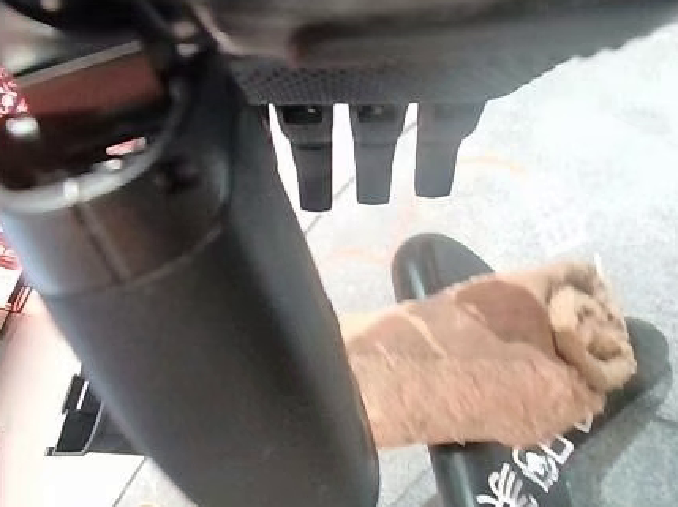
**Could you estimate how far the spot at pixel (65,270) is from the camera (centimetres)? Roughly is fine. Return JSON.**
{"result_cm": 6}

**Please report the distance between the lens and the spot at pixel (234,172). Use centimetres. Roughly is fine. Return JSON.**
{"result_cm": 7}

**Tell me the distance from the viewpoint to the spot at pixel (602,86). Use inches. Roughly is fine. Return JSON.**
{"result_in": 26}

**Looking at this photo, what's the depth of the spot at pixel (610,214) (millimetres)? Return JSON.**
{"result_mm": 589}

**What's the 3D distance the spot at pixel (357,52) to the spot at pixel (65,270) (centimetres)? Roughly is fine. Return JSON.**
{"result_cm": 5}

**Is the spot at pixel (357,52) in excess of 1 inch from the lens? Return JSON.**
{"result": true}

